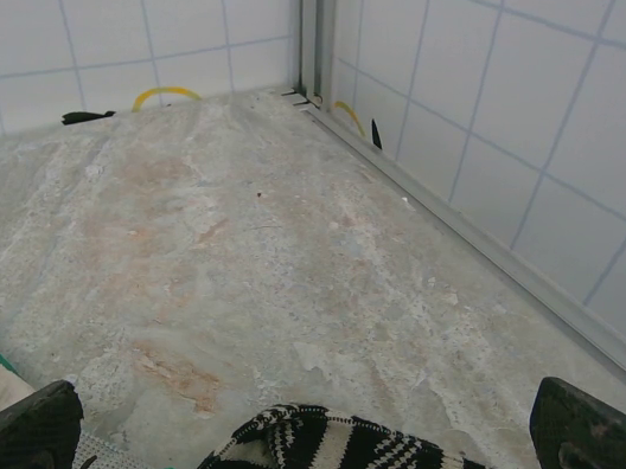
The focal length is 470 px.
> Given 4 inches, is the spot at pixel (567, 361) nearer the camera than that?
No.
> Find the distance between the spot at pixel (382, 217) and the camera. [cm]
31
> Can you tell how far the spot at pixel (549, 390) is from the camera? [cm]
9
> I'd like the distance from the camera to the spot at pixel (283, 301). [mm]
250
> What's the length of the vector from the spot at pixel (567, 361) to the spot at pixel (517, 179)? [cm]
15
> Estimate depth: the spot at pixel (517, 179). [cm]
34
